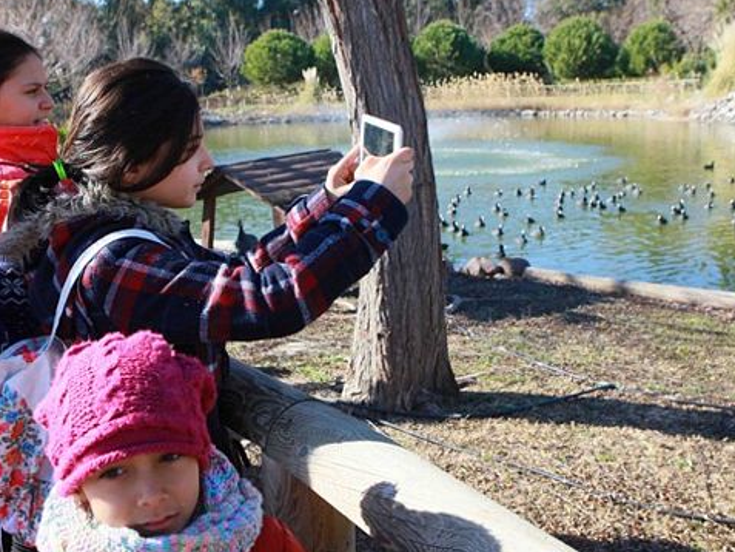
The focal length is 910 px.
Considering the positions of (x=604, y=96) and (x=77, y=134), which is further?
(x=604, y=96)

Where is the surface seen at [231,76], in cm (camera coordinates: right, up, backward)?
(-598, 879, -4017)

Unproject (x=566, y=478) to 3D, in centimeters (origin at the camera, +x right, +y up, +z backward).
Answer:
(81, -82, -374)

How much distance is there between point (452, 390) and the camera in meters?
4.80

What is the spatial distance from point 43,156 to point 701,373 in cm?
420

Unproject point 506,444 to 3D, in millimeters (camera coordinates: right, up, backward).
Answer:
(624, -761, -4133)

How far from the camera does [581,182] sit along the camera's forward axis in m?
16.3

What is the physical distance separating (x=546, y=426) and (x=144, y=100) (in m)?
3.24

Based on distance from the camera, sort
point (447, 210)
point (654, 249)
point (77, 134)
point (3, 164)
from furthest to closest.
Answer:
point (447, 210), point (654, 249), point (3, 164), point (77, 134)

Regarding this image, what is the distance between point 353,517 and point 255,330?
466 millimetres

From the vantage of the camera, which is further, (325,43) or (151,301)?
(325,43)

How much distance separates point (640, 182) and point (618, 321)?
10.3 meters

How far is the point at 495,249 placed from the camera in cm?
1132

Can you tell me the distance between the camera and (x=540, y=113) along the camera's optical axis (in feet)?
105

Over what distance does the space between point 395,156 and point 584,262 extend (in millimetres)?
9564

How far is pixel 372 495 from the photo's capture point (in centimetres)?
158

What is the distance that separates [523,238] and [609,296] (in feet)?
12.6

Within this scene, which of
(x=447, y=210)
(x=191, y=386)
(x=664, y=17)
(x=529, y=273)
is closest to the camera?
(x=191, y=386)

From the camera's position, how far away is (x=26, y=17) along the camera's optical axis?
18778 mm

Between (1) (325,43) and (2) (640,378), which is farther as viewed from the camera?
(1) (325,43)

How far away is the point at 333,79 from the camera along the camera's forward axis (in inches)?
1433

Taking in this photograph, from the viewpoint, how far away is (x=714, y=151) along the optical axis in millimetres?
20244

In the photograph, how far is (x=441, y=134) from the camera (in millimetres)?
25946
